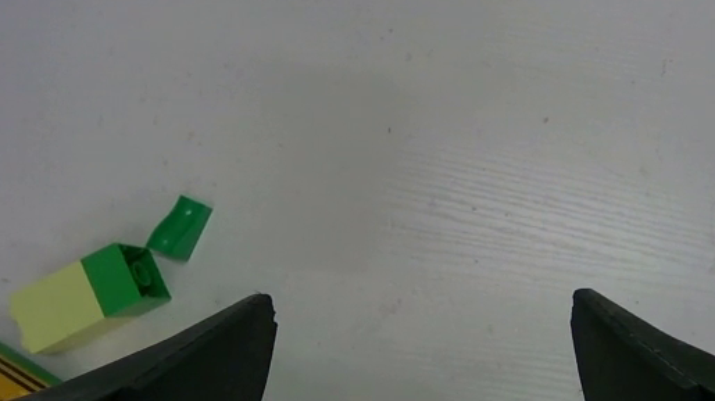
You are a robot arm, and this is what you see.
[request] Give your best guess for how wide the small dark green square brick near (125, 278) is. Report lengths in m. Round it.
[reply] 0.03 m
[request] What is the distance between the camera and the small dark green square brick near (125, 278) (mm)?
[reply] 264 mm
